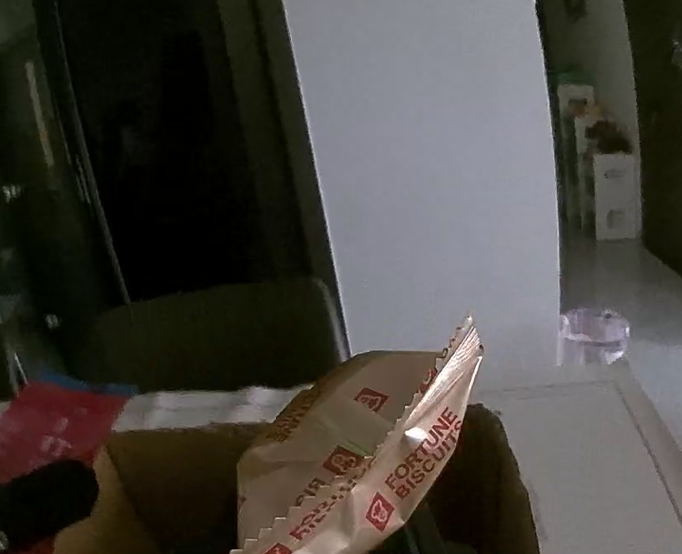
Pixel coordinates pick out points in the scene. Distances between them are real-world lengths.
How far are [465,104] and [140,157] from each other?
0.944 m

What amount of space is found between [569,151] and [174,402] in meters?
3.442

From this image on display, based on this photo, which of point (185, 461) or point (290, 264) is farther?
point (290, 264)

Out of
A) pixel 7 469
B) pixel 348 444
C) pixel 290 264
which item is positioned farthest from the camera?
pixel 290 264

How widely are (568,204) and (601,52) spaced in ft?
3.836

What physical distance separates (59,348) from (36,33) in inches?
45.37

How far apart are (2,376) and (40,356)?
3.964 feet

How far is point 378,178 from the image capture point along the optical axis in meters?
1.252

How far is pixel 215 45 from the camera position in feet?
4.382

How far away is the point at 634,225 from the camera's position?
9.847 ft

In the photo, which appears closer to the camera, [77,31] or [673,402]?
[77,31]

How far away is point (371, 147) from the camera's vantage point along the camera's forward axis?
1.228m

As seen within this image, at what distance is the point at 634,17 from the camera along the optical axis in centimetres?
248.3

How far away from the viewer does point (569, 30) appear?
136.21 inches

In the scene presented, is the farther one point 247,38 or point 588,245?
point 588,245

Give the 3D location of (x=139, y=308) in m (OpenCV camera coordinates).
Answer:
(-0.275, 0.037, 0.668)

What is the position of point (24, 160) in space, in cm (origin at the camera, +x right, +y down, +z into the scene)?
(-105.2, -43.9, 147.8)

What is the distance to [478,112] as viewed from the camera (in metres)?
1.166

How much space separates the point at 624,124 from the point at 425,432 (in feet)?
11.806

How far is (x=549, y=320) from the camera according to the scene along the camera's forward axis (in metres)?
1.328

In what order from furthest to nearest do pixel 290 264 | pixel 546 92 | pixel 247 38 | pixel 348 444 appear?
1. pixel 290 264
2. pixel 247 38
3. pixel 546 92
4. pixel 348 444

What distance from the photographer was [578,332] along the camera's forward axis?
158.5 centimetres

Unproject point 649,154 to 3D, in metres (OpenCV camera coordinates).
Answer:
(1.873, -0.826, 2.703)
